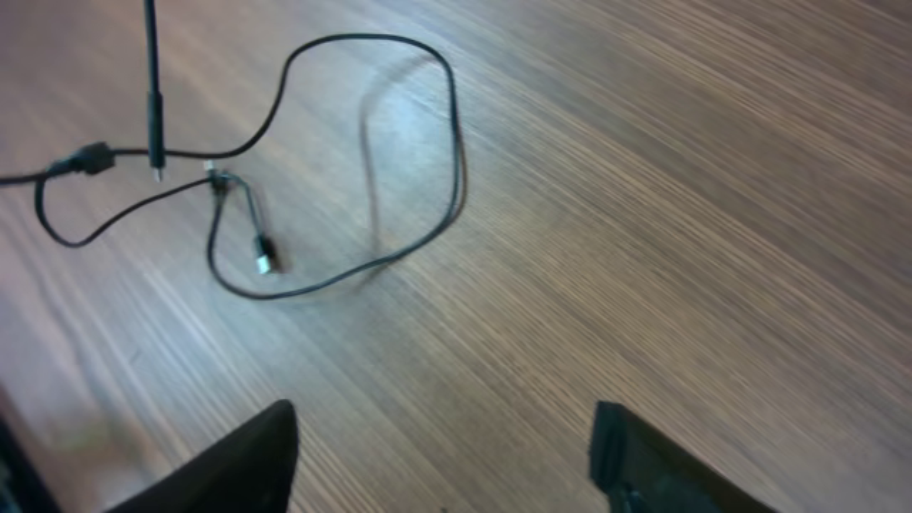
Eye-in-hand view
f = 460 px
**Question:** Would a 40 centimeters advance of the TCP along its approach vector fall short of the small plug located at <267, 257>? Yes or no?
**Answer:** No

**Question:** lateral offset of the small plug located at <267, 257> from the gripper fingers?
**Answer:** Left by 14.1 centimeters

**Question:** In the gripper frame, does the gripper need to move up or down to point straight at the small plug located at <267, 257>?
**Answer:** Down

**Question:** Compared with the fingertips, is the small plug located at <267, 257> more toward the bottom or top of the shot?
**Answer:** Top

